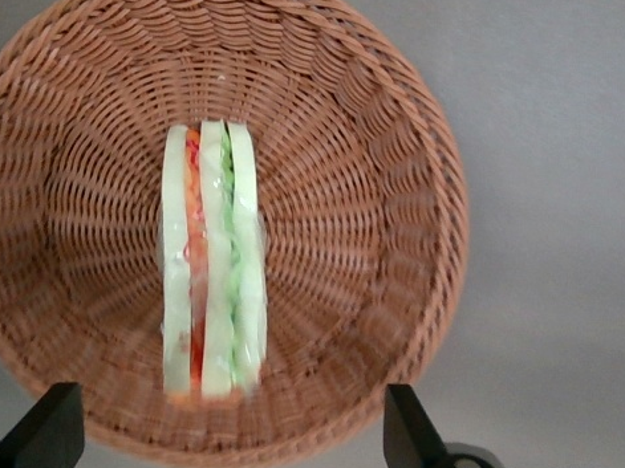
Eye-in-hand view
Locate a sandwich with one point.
(212, 260)
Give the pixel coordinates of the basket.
(21, 116)
